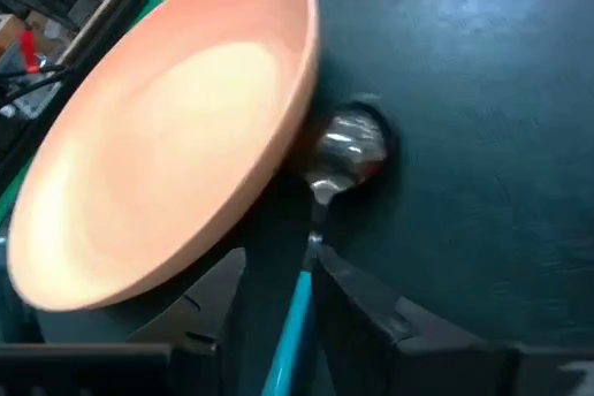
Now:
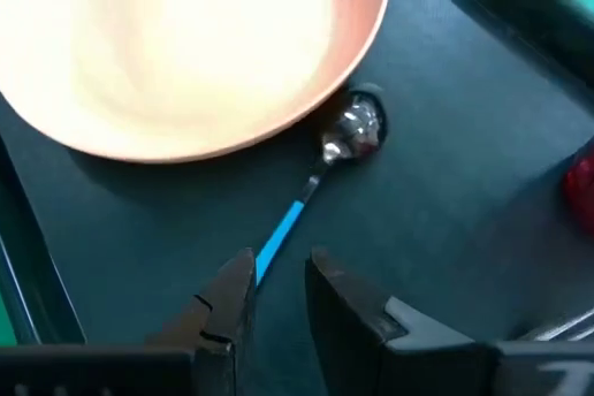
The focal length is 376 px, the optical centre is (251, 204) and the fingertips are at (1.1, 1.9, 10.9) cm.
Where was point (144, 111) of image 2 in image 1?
[136, 239]
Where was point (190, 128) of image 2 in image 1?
[172, 233]
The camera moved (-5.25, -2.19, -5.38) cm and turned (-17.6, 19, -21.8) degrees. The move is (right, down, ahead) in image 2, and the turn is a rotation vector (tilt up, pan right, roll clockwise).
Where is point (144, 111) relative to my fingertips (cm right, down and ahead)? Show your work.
Same point in image 1: (136, 239)
Lens distortion: small
Without the rotation = (136, 239) rotated by (17.6, -19, 21.8) degrees = (-10, 35)
Shift in x = -10 − 144 = -154 px
Pixels from centre = -10 − 251 = -261 px
Depth = (focal length × move right − pixels from centre × move ahead) / shift = (376 × (-5.25) − (-261) × (-5.38)) / (-154) = (-1974 − 1404.18) / (-154) = -3378.18 / (-154) = 21.9 cm
Right of the camera = (x − centre x) × depth / focal length = (144 − 251) × 21.9 / 376 = -6.2 cm
Down from the camera = (y − centre y) × depth / focal length = (111 − 204) × 21.9 / 376 = -5.4 cm
From the fingertips = (right, down, depth) − fingertips = (-6.2, -5.4, 21.9) − (1.1, 1.9, 10.9) = (-7.3, -7.3, 11.0) cm
Would the fingertips close on that exact spot? no
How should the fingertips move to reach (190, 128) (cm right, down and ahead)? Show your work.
Same point in image 1: (172, 233)
Lens distortion: small
Without the rotation = (172, 233) rotated by (17.6, -19, 21.8) degrees = (40, 49)
Shift in x = 40 − 190 = -150 px
Pixels from centre = 40 − 251 = -211 px
Depth = (focal length × move right − pixels from centre × move ahead) / shift = (376 × (-5.25) − (-211) × (-5.38)) / (-150) = (-1974 − 1135.18) / (-150) = -3109.18 / (-150) = 20.7 cm
Right of the camera = (x − centre x) × depth / focal length = (190 − 251) × 20.7 / 376 = -3.4 cm
Down from the camera = (y − centre y) × depth / focal length = (128 − 204) × 20.7 / 376 = -4.2 cm
From the fingertips = (right, down, depth) − fingertips = (-3.4, -4.2, 20.7) − (1.1, 1.9, 10.9) = (-4.5, -6.1, 9.8) cm
Would the fingertips close on that exact spot? no
